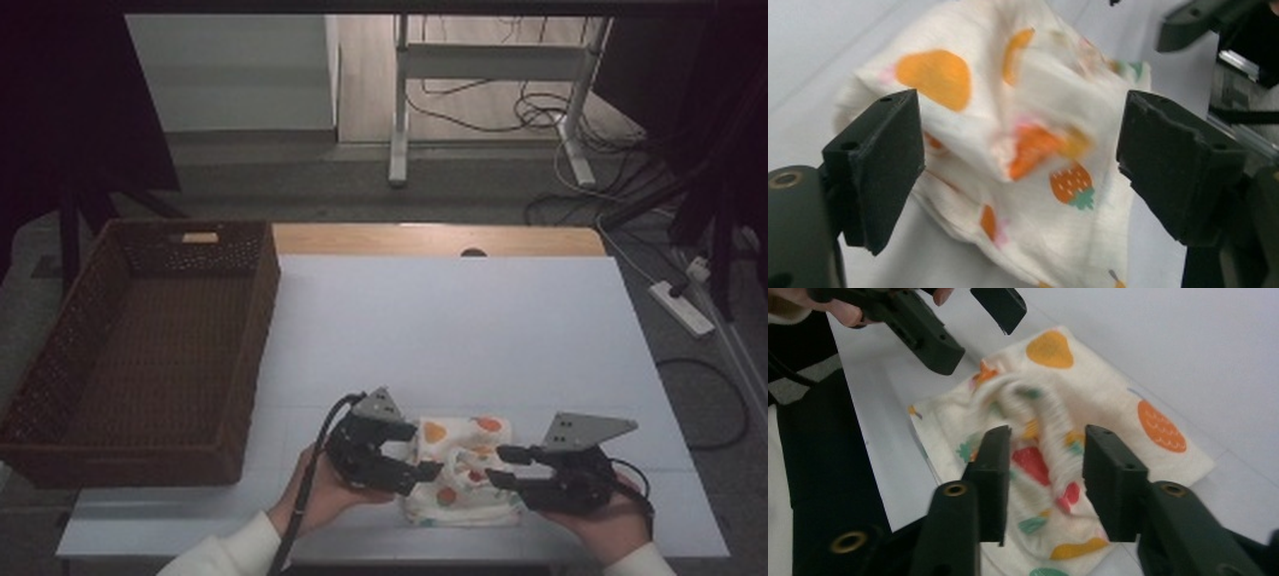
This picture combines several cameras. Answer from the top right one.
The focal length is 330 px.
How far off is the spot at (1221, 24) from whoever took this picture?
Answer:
Around 13.8 cm.
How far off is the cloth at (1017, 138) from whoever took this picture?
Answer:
Around 12.8 cm.
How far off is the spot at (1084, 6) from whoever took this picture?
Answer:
Around 24.2 cm.
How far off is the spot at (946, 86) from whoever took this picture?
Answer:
Around 12.0 cm.
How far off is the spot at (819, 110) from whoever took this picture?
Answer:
Around 14.2 cm.
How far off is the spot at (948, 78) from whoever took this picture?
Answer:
Around 12.2 cm.
